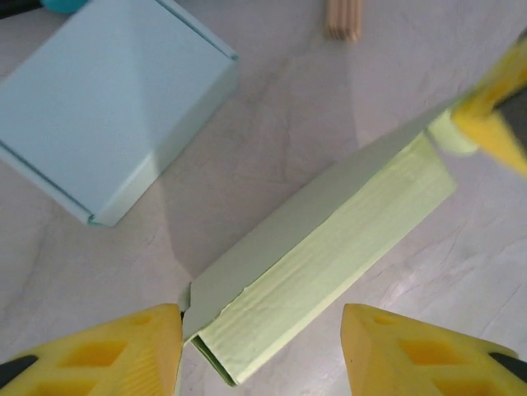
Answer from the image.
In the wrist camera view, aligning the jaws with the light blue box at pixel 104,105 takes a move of 4.0 inches left and 1.4 inches up.
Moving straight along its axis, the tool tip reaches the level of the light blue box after 5.9 inches.
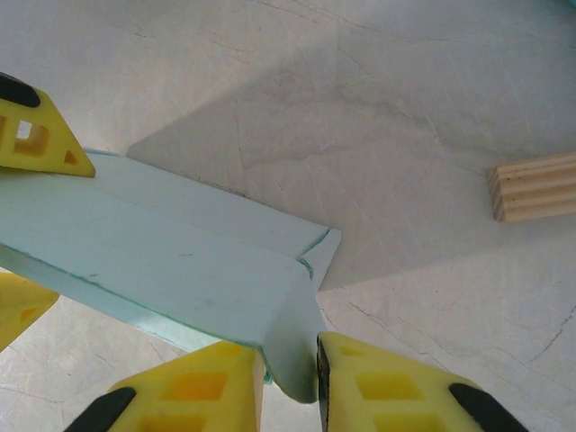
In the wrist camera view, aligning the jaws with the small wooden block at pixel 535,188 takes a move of 4.8 inches right and 0.4 inches up.
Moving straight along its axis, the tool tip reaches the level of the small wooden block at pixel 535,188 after 3.6 inches.
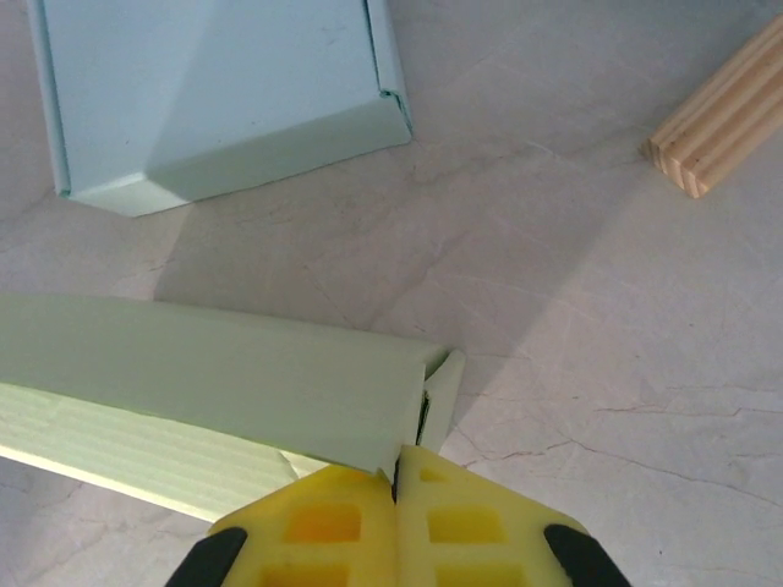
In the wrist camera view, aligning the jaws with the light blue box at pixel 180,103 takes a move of 3.4 inches left and 2.2 inches up.
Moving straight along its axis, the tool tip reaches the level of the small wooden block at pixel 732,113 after 4.5 inches.
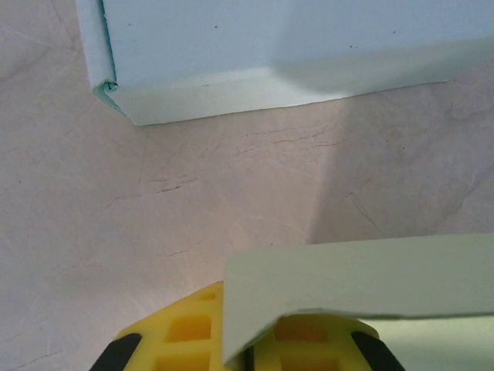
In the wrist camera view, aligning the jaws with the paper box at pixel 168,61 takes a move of 0.9 inches left and 2.6 inches up.
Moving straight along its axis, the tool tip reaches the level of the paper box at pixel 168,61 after 1.2 inches.
